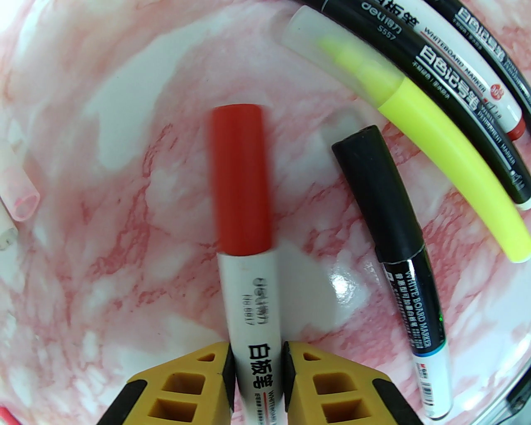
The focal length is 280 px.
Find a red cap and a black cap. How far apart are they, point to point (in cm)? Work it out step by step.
Red cap: at (240, 179), depth: about 6.7 cm
Black cap: at (364, 157), depth: about 7.1 cm
Gap in the image plane: about 3.3 cm
Depth gap = 7.1 - 6.7 = 0.4 cm
Distance = sqrt(gap in the image plane^2 + depth gap^2) = sqrt(3.3^2 + 0.4^2) = 3.3 cm
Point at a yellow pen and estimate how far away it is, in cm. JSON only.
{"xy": [310, 34], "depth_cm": 7.0}
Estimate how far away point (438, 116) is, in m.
0.07
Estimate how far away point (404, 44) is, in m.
0.06
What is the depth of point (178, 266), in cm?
8.7
